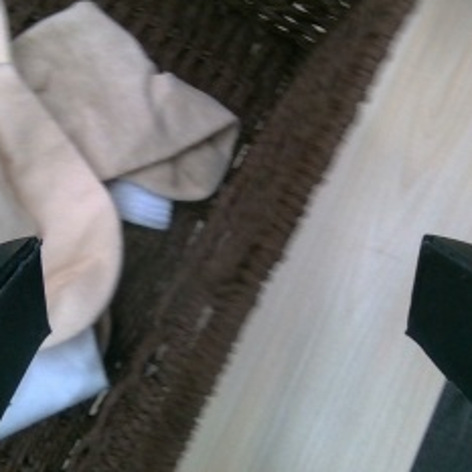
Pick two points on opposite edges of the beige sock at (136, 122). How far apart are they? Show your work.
Physical span: about 11.5 cm
Endpoints: (25, 34), (216, 185)
Apparent span = sqrt((216 - 25)^2 + (185 - 34)^2) = 243 px
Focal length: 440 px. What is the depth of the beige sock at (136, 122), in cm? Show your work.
Depth = focal length * physical span / apparent span = 440 * 11.5 / 243 = 20.8 cm
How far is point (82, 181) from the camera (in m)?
0.201
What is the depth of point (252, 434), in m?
0.234
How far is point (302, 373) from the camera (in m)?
0.242
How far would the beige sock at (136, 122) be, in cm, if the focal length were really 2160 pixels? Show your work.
Depth = focal length * physical span / apparent span = 2160 * 11.5 / 243 = 102.2 cm
